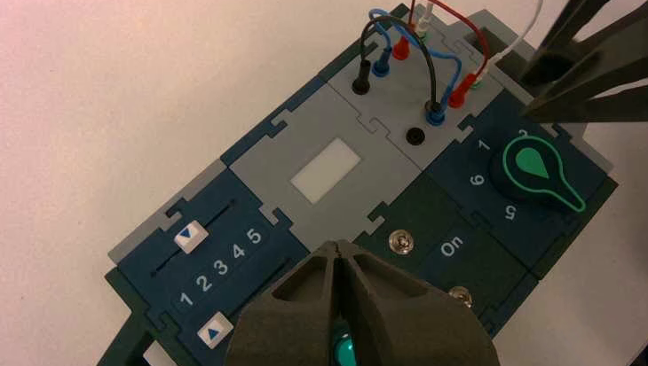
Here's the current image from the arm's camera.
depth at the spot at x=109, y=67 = 38.1 cm
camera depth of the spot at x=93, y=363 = 30.7 cm
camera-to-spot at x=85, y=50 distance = 38.3 cm
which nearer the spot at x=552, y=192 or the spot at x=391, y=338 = the spot at x=391, y=338
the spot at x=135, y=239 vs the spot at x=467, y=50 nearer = the spot at x=135, y=239
